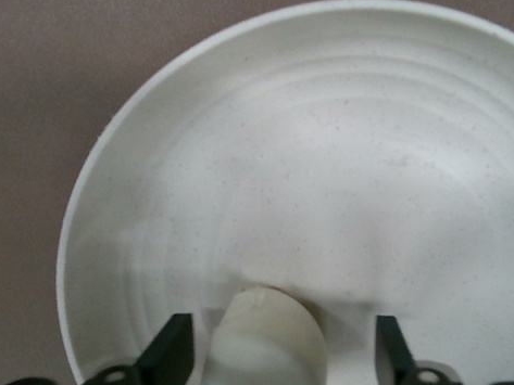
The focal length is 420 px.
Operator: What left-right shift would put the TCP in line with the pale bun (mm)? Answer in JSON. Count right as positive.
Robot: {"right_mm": -3}
